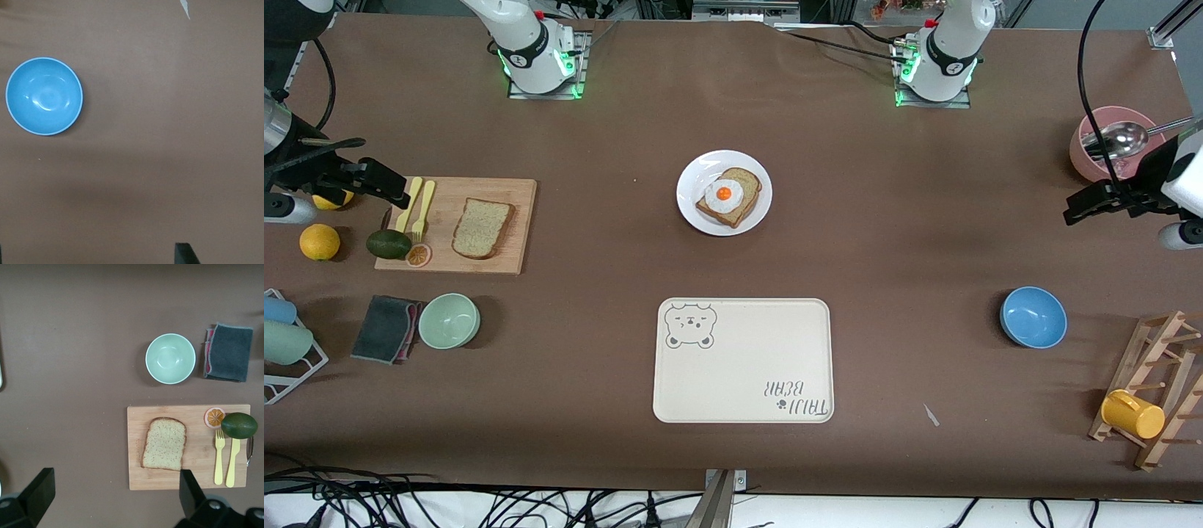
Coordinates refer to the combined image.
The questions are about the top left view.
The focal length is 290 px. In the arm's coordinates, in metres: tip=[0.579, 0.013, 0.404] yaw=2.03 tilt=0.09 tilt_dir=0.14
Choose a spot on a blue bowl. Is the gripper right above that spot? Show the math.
Blue bowl: at (44, 97)
Going straight down, the gripper lands at: (108, 134)
Gap right in the picture ≈ -0.118 m
Gap up in the picture ≈ 0.073 m
Picture right, in the arm's axes = (cos(yaw), sin(yaw)) = (cos(2.03), sin(2.03)) = (-0.443, 0.896)
Picture up, in the arm's axes = (-sin(yaw), cos(yaw)) = (-0.896, -0.443)
Move = gap right * picture right + gap up * picture up = -0.118 * (-0.443, 0.896) + 0.073 * (-0.896, -0.443) = (-0.013, -0.138) m
Target = tip + move = (0.579, 0.013) + (-0.013, -0.138) = (0.566, -0.125) m
Distance to move = sqrt((-0.013)^2 + (-0.138)^2) = 0.139 m
Lined up (within 0.02 m)? 0.139 >= 0.02, so no
